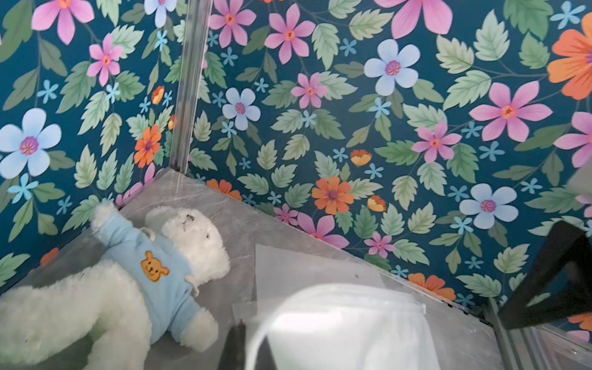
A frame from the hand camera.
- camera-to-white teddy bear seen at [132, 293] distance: 369 mm
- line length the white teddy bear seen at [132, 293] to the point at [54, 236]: 200 mm
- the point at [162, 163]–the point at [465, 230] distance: 641 mm
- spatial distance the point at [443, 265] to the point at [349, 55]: 449 mm
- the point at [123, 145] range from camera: 528 mm
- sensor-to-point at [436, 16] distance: 519 mm
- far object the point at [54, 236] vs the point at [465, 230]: The point at [465, 230]
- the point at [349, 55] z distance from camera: 572 mm
